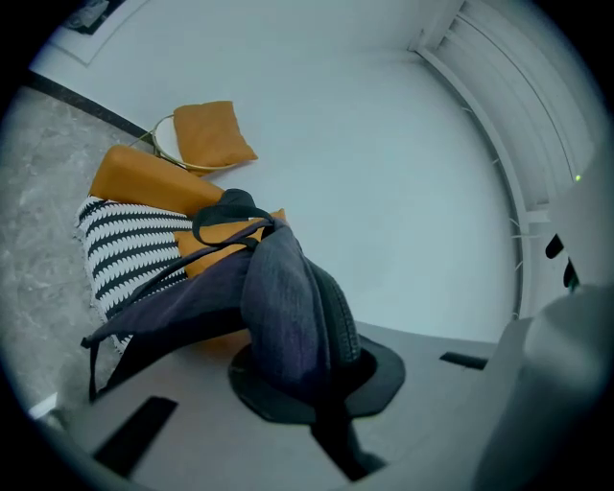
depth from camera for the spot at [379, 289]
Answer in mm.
Looks like 813 millimetres.
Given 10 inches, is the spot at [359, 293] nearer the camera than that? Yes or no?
No.
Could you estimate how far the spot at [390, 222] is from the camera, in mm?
Close to 795 millimetres.
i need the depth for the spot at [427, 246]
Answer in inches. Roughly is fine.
That's 31 inches.
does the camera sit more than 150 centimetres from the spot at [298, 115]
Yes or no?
No.
